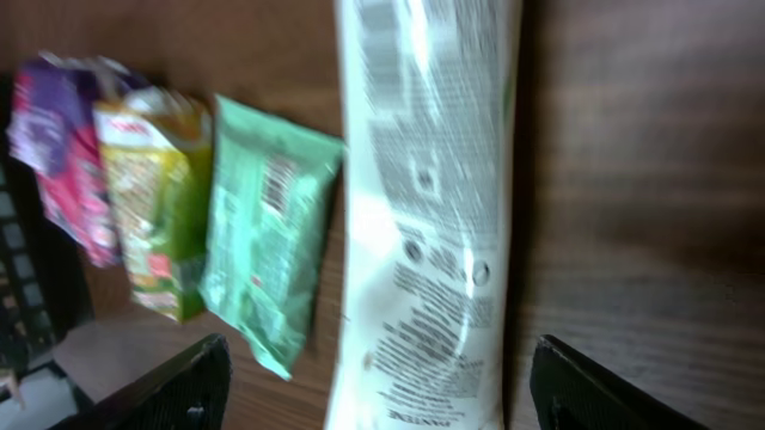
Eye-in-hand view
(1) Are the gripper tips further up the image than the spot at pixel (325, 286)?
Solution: no
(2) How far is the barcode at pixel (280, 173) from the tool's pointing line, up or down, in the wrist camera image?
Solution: 15 mm up
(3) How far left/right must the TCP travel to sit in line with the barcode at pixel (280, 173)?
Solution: 44 mm to the left
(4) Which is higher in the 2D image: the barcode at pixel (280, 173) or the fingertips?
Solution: the barcode at pixel (280, 173)
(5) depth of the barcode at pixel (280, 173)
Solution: 173 mm
